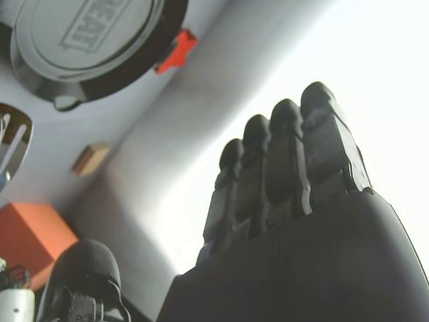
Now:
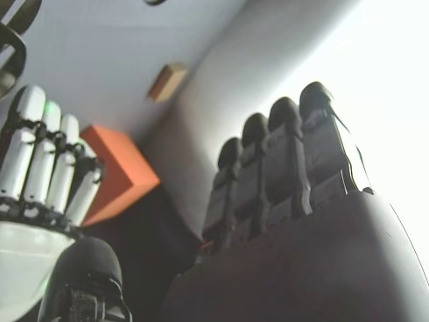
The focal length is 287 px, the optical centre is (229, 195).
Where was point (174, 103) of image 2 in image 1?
[100, 174]
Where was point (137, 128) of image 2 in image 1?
[60, 199]
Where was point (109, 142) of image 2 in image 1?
[28, 218]
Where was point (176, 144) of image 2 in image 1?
[105, 210]
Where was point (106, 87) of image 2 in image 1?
[24, 170]
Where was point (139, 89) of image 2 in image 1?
[61, 167]
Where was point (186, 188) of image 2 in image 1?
[116, 252]
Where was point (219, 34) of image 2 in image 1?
[140, 117]
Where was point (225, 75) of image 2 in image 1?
[148, 150]
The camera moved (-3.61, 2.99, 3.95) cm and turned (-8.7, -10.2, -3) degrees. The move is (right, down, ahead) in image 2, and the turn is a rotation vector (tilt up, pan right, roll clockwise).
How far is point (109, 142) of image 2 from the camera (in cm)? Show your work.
In image 1: (28, 218)
Lens distortion: small
With the camera's turn undone = (28, 218) rotated by (8.7, 10.2, 3) degrees = (96, 166)
Disparity in y = 166 − 142 = 24 px
Pixels from centre = 166 − 195 = -29 px
Depth = (focal length × move down − pixels from centre × move ahead) / disparity = (287 × 2.99 − (-29) × 3.95) / 24 = (858.13 − (-114.55)) / 24 = 972.68 / 24 = 40.5 cm
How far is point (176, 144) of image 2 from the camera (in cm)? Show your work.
In image 1: (105, 210)
Lens distortion: small
With the camera's turn undone = (105, 210) rotated by (8.7, 10.2, 3) degrees = (162, 162)
Disparity in y = 162 − 144 = 18 px
Pixels from centre = 162 − 195 = -33 px
Depth = (focal length × move down − pixels from centre × move ahead) / disparity = (287 × 2.99 − (-33) × 3.95) / 18 = (858.13 − (-130.35)) / 18 = 988.48 / 18 = 54.9 cm
